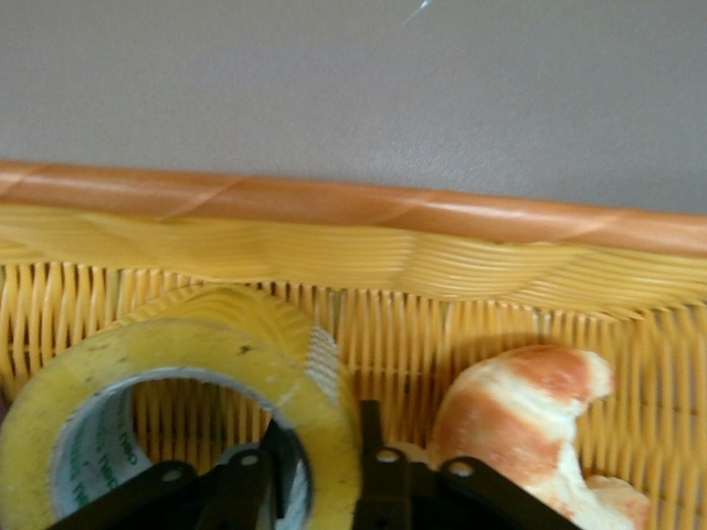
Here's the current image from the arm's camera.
farther target (the croissant @ x=530, y=425, the surface at x=667, y=194): The surface at x=667, y=194.
camera-to-surface at x=177, y=256 distance: 15.3 centimeters.
distance the croissant @ x=530, y=425 to the surface at x=442, y=499: 6.2 centimeters.
farther from viewpoint the surface at x=436, y=39 vs the surface at x=387, y=208: The surface at x=436, y=39.
estimated depth of the surface at x=382, y=306: 18.4 centimeters.
